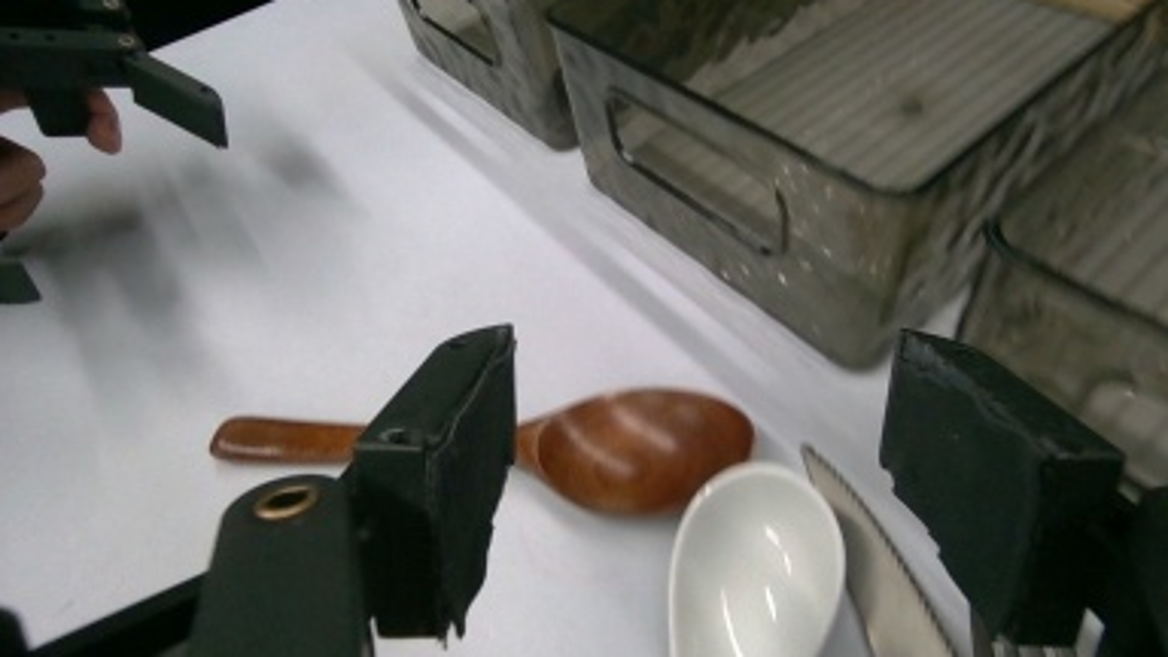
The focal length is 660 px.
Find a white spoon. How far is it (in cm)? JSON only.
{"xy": [758, 558], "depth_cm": 16.4}
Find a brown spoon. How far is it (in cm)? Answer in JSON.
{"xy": [628, 448], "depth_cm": 18.6}
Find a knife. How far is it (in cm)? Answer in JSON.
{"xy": [917, 652], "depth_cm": 15.8}
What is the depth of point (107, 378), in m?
0.262
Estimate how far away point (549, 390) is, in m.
0.224
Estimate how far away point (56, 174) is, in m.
0.367
